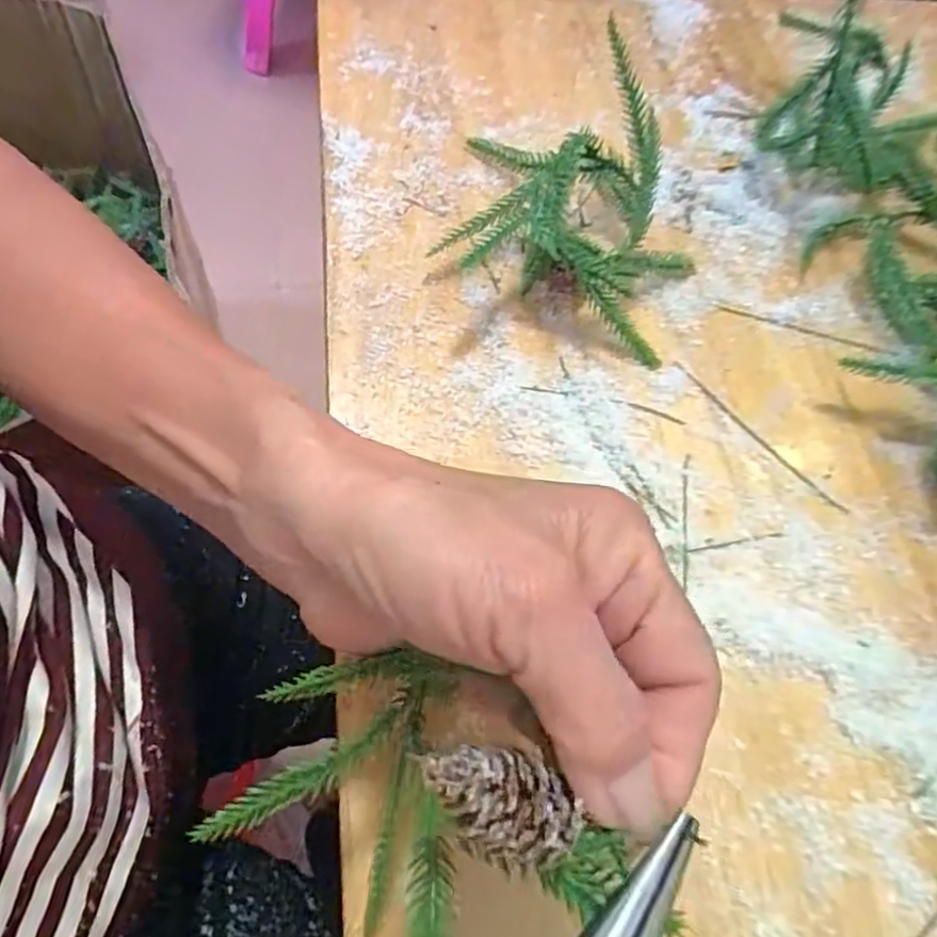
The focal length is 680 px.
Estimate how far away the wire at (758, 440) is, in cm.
29.7
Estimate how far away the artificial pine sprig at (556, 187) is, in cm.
30.9
